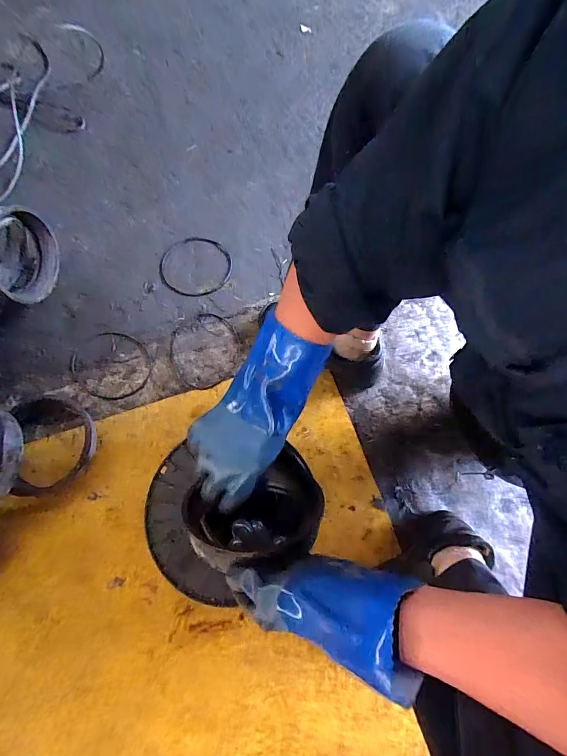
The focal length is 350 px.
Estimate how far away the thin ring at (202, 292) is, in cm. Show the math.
Endpoints: (158, 267), (232, 267)
Physical span ≈ 16.6 cm
Span in the image = 232 - 158 = 74 px
Distance = focal length × physical span / span in the image = 350 × 16.6 / 74 = 78.5 cm
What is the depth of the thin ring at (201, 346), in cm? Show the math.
Endpoints: (205, 313), (205, 389)
Physical span ≈ 15.5 cm
Span in the image = 389 - 313 = 76 px
Distance = focal length × physical span / span in the image = 350 × 15.5 / 76 = 71.4 cm
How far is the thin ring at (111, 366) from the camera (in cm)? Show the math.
Endpoints: (70, 366), (152, 366)
Physical span ≈ 16.6 cm
Span in the image = 152 - 70 = 82 px
Distance = focal length × physical span / span in the image = 350 × 16.6 / 82 = 70.9 cm
